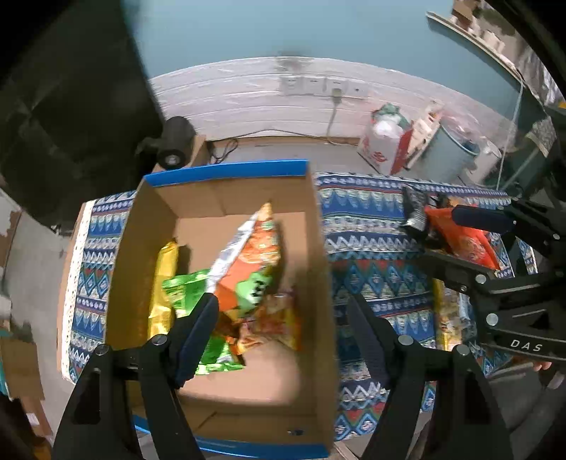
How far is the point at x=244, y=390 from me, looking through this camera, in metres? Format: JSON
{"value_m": 0.227}
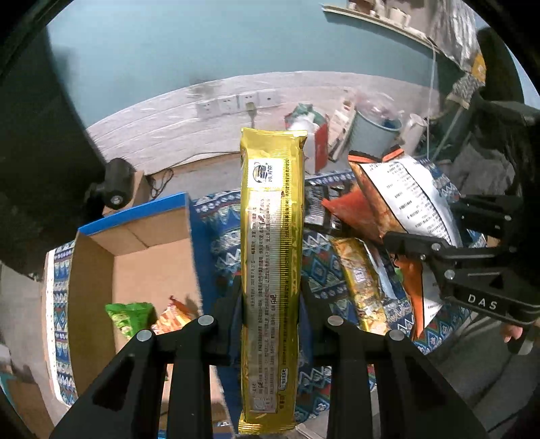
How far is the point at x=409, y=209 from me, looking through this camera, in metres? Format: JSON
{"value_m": 0.120}
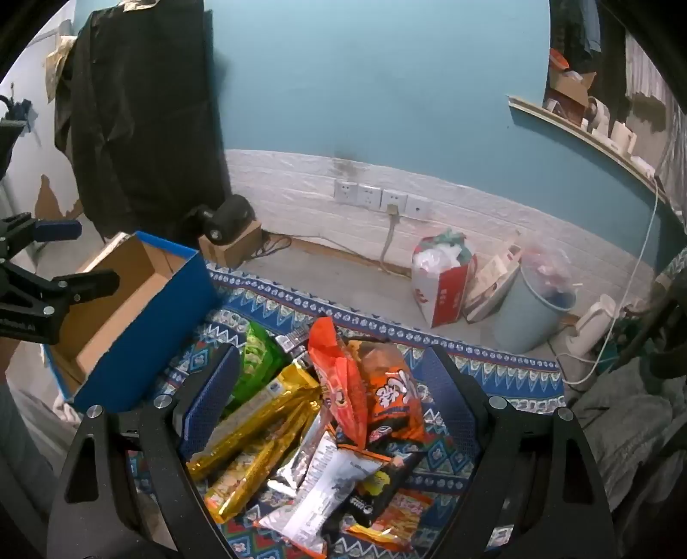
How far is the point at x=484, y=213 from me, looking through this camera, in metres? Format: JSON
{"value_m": 0.735}
